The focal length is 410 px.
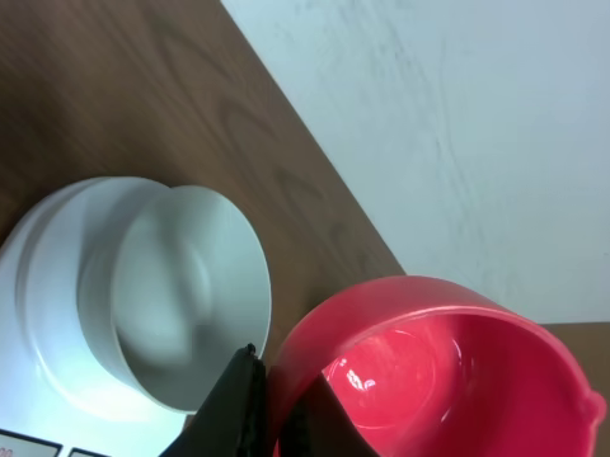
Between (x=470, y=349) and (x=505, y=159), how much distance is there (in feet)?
1.576

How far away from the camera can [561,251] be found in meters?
0.682

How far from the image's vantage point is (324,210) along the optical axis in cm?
55.2

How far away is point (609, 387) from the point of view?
2.625 ft

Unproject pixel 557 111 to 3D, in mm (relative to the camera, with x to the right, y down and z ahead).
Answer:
(274, -129, 467)

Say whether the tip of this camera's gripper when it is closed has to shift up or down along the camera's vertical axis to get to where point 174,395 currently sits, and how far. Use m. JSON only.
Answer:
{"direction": "down", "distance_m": 0.055}

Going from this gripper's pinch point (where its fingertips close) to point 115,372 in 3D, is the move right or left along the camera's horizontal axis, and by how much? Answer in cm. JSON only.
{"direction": "left", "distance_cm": 8.5}

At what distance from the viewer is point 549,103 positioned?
461 millimetres

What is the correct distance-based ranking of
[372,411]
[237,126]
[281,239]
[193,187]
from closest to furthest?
[372,411]
[193,187]
[237,126]
[281,239]

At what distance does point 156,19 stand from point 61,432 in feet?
1.011

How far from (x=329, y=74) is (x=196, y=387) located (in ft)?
1.211

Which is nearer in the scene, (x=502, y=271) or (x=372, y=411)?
(x=372, y=411)

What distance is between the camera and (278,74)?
479 millimetres

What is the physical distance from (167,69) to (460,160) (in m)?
0.382

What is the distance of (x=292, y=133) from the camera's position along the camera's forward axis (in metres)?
0.507

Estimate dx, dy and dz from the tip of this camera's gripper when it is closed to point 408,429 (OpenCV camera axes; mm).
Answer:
(39, 27, 31)

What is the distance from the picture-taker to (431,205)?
632 millimetres

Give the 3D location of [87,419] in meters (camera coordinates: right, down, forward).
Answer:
(-0.118, 0.104, 0.214)

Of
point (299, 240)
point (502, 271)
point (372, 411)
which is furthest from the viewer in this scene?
point (502, 271)

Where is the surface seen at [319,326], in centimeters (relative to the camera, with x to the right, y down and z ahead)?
(0.3, 2.1, 8.7)

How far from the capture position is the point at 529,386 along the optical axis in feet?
0.354

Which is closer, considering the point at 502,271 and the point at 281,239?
the point at 281,239

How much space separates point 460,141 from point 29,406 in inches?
19.79

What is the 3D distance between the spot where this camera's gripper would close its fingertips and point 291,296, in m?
0.360

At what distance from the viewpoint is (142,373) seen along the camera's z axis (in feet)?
0.726

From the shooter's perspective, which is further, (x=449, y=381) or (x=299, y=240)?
(x=299, y=240)

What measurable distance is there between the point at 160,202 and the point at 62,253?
57 millimetres
